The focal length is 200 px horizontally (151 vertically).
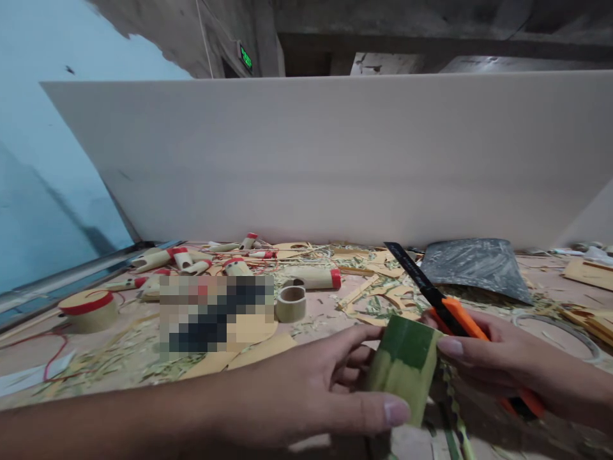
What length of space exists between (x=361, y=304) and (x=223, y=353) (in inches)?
8.15

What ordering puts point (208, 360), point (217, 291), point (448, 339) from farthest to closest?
point (217, 291) > point (208, 360) > point (448, 339)

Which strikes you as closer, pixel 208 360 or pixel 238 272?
pixel 208 360

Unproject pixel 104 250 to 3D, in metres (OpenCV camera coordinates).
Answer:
(-0.643, 0.087, 0.741)

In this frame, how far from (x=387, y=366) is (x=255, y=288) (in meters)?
0.283

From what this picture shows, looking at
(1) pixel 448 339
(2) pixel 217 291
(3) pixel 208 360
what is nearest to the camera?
(1) pixel 448 339

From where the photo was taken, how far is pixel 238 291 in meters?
0.382

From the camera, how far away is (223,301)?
0.363 metres

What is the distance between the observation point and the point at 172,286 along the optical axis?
15.54 inches

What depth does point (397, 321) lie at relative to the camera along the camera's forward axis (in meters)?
0.175

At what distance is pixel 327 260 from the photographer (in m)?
0.493

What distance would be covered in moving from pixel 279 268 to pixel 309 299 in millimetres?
144

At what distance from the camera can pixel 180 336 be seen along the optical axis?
294 millimetres

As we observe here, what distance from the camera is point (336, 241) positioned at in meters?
0.585

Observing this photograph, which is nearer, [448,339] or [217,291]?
[448,339]

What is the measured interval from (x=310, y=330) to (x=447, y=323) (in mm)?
183

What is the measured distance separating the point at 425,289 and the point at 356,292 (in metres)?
0.173

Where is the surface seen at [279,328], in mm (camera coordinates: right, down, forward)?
(-38, 189, 294)

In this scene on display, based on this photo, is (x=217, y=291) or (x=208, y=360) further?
(x=217, y=291)

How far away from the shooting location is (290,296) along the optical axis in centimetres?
33.2

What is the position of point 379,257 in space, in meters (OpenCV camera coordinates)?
(0.182, 0.092, 0.470)

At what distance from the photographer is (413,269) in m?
0.197

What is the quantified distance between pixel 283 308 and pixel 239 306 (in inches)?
3.67
